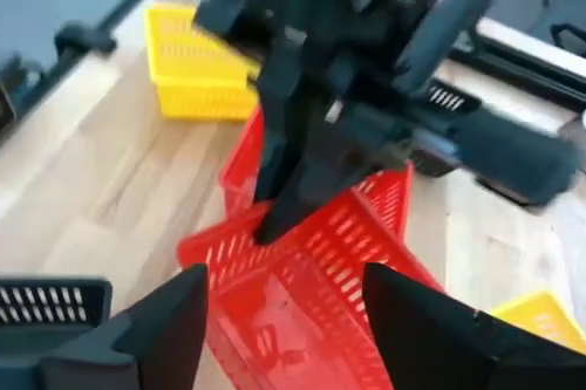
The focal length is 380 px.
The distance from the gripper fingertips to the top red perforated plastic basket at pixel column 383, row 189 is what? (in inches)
approximately 11.1 inches
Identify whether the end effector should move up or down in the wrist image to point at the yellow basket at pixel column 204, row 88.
up
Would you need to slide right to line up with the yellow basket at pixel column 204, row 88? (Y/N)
N
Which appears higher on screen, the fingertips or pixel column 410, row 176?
pixel column 410, row 176
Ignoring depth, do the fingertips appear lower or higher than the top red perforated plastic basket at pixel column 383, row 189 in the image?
lower
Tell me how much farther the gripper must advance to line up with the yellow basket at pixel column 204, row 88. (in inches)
approximately 10.6 inches
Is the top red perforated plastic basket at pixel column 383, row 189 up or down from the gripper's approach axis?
down
